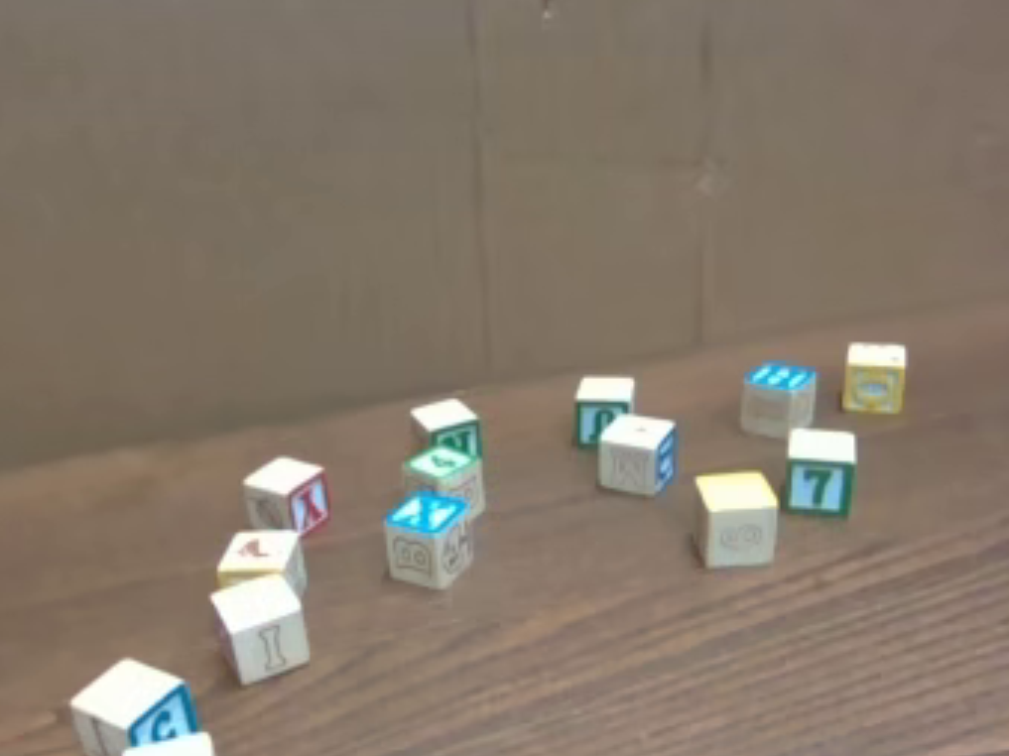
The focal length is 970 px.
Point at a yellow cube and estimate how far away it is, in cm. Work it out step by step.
Position in the image: (736, 519)
Endpoints: (736, 471), (736, 567)
Apparent size = 567 − 471 = 96 px
Physical size ≈ 4.3 cm
Distance from the camera = focal length × physical size ÷ apparent size = 970 × 4.3 ÷ 96 = 43.4 cm
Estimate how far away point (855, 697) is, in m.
0.351
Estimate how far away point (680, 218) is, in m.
0.625
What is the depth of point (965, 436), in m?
0.514
